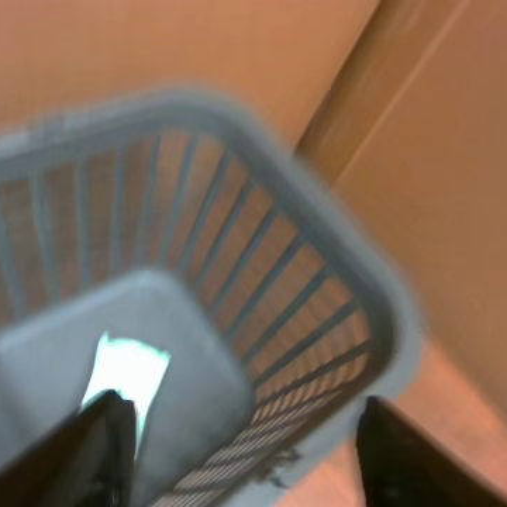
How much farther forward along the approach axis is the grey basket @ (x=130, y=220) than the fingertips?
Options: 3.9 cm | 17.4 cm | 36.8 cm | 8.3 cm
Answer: 36.8 cm
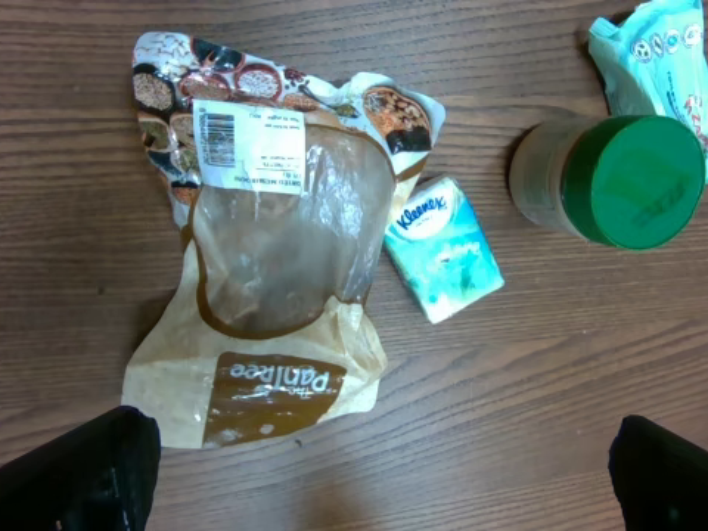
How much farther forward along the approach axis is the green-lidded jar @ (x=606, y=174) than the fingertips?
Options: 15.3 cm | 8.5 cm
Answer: 15.3 cm
